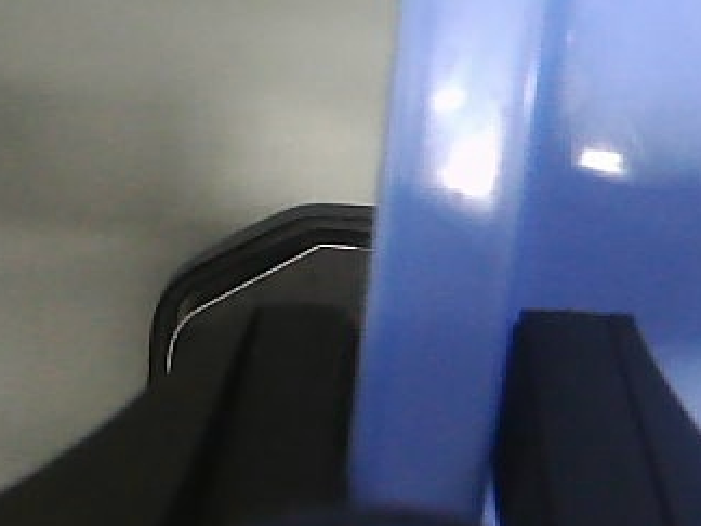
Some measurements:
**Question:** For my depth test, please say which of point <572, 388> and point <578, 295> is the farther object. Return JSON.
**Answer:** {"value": "point <578, 295>"}

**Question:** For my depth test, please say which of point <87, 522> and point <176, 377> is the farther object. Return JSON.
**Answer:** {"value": "point <176, 377>"}

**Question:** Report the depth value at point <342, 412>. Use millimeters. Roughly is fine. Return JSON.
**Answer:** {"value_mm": 95}

